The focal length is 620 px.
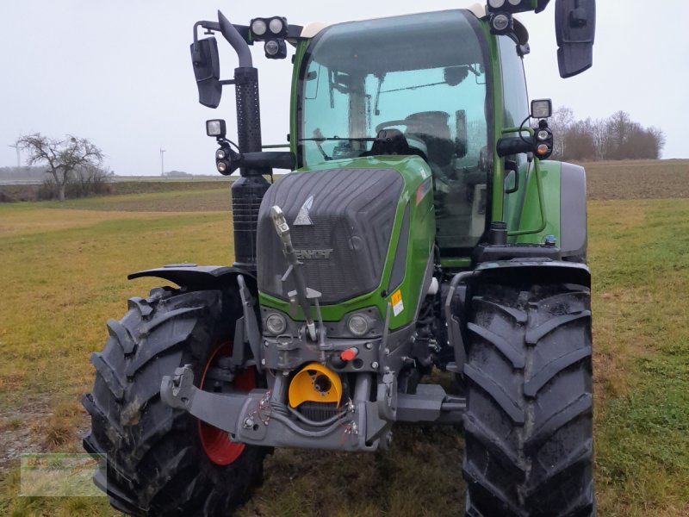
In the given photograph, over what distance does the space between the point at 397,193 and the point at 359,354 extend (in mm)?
763

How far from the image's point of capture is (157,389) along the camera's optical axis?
110 inches

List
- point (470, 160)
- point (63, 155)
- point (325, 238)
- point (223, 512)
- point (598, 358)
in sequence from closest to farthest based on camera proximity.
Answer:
point (325, 238)
point (223, 512)
point (470, 160)
point (598, 358)
point (63, 155)

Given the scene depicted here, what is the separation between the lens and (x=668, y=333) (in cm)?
561

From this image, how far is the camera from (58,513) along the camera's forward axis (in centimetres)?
328

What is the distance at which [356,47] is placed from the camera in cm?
380

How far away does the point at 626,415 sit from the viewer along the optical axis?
403cm

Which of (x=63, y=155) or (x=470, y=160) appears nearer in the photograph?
(x=470, y=160)

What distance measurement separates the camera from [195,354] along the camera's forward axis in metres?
2.97

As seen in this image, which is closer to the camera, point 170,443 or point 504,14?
point 170,443

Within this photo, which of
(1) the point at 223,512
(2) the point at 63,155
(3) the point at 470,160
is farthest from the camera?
(2) the point at 63,155

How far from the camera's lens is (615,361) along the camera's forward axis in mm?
5082

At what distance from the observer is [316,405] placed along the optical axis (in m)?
2.66

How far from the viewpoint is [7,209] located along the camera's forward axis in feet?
124

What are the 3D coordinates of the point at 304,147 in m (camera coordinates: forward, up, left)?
(3.91, 0.70, 0.25)

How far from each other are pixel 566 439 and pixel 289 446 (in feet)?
3.57

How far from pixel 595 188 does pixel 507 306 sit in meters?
26.2

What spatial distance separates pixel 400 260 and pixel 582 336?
32.8 inches

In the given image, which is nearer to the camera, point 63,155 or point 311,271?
point 311,271

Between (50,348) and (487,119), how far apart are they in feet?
17.1

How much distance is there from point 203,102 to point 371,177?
1.49 meters

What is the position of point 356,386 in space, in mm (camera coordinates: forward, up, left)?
(2592, -539, -53)

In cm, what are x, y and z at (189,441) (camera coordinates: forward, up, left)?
(286, -85, 72)
